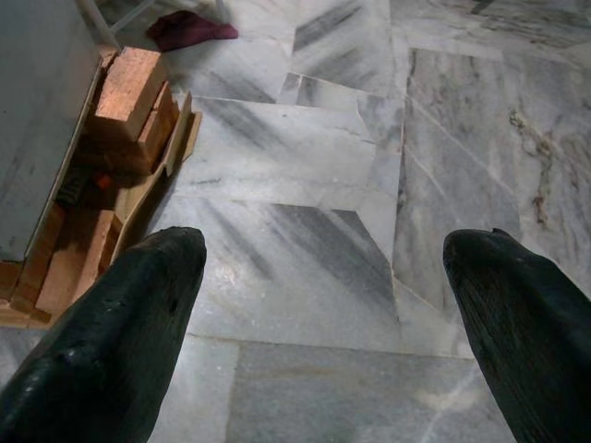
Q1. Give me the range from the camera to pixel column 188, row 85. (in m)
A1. Pixel column 188, row 85 sits about 1.016m away.

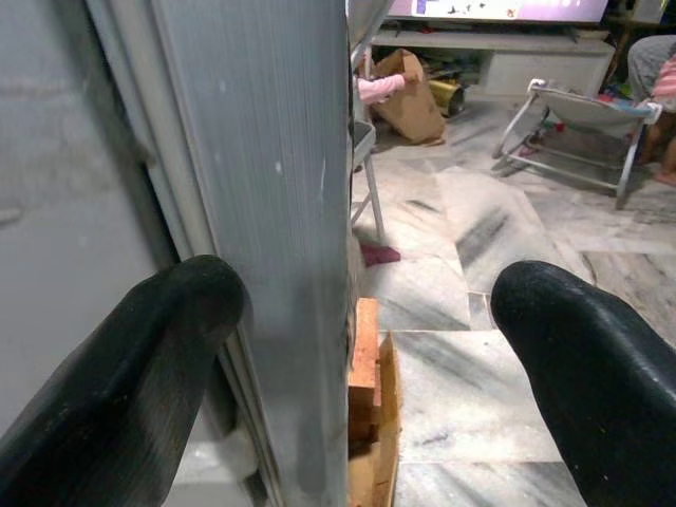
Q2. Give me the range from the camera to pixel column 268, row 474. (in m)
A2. Pixel column 268, row 474 sits about 0.177m away.

